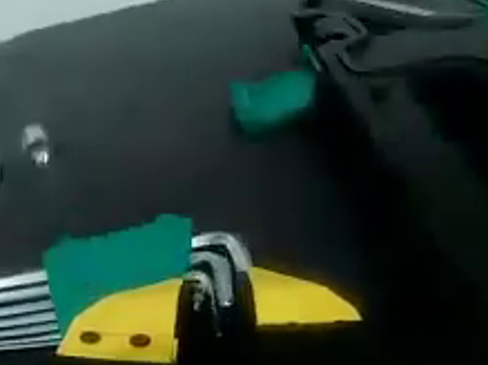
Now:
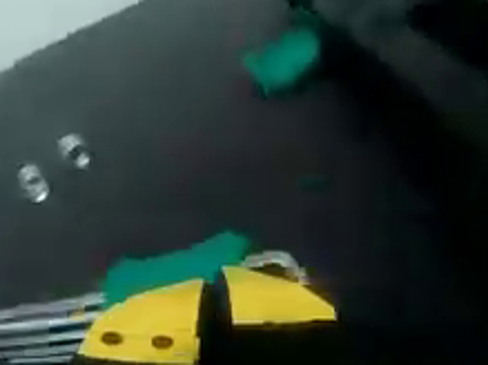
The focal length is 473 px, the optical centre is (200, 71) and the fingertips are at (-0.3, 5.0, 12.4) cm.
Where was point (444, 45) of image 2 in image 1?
[443, 133]
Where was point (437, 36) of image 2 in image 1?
[438, 120]
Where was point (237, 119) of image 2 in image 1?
[212, 150]
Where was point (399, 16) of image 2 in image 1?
[404, 87]
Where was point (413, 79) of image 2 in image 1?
[398, 164]
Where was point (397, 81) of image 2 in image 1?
[381, 161]
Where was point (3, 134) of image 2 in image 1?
out of view
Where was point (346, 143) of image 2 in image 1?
[310, 208]
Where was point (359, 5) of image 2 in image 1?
[368, 60]
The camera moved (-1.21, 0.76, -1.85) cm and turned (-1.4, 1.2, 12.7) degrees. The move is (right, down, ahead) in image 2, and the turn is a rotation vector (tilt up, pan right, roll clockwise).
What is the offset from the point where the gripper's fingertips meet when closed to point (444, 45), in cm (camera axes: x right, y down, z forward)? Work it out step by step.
Same point in image 1: (443, 133)
Lens distortion: too large to triangulate
Depth by eye ≈ 13.9 cm
Right of the camera ≈ 7.9 cm
Down from the camera ≈ -0.8 cm
From the fingertips = (right, down, depth) - fingertips = (7.9, -0.8, 13.9) - (-0.3, 5.0, 12.4) = (8.2, -5.8, 1.5) cm
Would closing now pinch that exact spot? no
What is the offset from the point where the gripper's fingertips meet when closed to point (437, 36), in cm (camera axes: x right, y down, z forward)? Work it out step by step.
Same point in image 1: (438, 120)
Lens distortion: too large to triangulate
Depth by eye ≈ 14.5 cm
Right of the camera ≈ 8.0 cm
Down from the camera ≈ -1.2 cm
From the fingertips = (right, down, depth) - fingertips = (8.0, -1.2, 14.5) - (-0.3, 5.0, 12.4) = (8.3, -6.2, 2.1) cm
Would closing now pinch that exact spot? no
